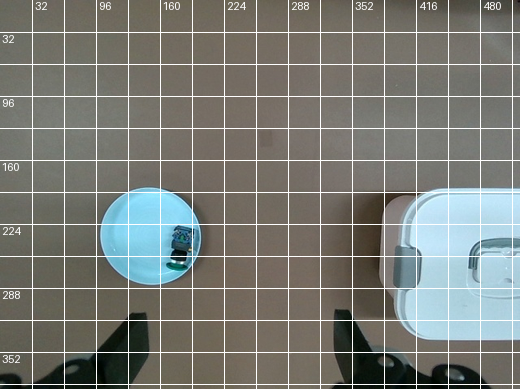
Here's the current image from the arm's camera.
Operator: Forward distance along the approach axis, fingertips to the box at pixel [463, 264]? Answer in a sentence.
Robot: Projected onto the approach axis, the distance from the fingertips to the box at pixel [463, 264] comes to 11.6 inches.
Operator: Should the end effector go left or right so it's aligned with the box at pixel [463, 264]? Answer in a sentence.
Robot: With respect to the fingers, the box at pixel [463, 264] is located on the right.
